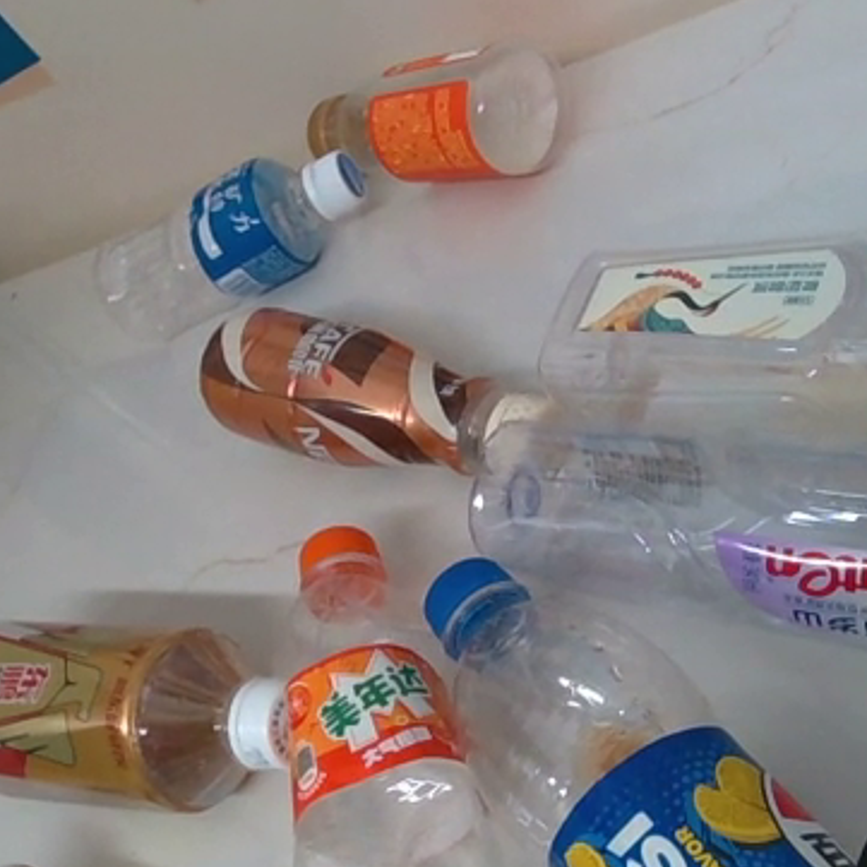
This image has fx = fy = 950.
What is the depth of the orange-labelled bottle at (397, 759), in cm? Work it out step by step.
Actual span ≈ 4.8 cm
Edges: (292, 777), (458, 749)
Span in pixels = √((458 - 292)² + (777 - 749)²) = 168 px
Depth = focal length · actual span / span in pixels = 950 · 4.8 / 168 = 27.1 cm
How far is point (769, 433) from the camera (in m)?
0.267
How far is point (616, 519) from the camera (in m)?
0.277
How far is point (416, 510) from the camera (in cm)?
38.2
